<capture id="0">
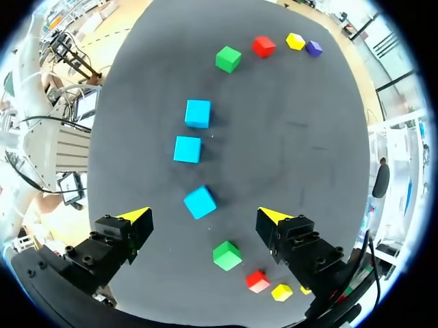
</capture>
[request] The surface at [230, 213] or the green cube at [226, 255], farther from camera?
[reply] The surface at [230, 213].
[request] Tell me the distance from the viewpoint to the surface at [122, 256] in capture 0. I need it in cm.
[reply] 5.7 centimetres.
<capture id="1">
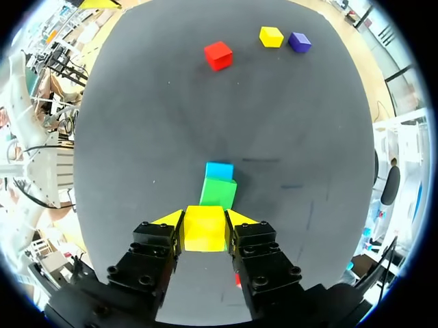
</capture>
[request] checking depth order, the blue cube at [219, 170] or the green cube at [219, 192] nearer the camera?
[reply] The green cube.
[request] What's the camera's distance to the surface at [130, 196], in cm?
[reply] 19.6 centimetres.
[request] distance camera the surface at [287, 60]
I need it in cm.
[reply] 17.8 centimetres.
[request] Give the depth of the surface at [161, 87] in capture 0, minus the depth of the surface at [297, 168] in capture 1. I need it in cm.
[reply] 2.8 centimetres.
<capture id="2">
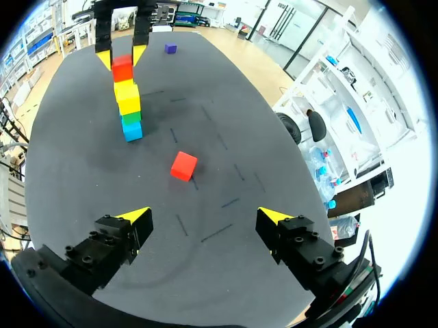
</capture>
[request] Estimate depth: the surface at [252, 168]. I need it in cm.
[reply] 27.1 centimetres.
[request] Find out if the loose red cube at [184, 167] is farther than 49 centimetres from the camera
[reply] No.
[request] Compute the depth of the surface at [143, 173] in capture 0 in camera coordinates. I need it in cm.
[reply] 19.7 centimetres.
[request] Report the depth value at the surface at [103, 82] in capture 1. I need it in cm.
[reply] 20.6 centimetres.
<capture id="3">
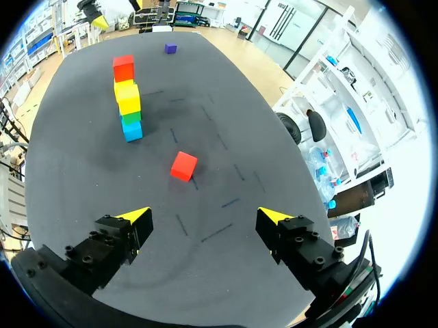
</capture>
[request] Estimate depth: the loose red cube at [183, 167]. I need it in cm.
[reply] 20.2 centimetres.
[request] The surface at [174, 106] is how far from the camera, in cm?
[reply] 28.0 centimetres.
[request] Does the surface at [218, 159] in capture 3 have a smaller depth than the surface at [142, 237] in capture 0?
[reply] No.
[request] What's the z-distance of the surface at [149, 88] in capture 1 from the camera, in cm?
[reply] 19.6 centimetres.
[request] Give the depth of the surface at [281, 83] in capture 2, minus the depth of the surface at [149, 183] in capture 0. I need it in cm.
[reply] 185.1 centimetres.
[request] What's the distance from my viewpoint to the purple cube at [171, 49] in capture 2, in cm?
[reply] 35.9 centimetres.
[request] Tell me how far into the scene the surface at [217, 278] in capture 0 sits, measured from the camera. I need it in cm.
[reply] 19.1 centimetres.
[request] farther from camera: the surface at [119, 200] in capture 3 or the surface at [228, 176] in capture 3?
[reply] The surface at [228, 176] in capture 3.
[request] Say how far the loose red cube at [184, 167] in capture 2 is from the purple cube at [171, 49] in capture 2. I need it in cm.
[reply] 41.4 centimetres.
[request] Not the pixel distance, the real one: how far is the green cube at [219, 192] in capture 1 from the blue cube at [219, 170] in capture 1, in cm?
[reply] 3.4 centimetres.
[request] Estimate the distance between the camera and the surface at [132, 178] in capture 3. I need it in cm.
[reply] 20.0 centimetres.
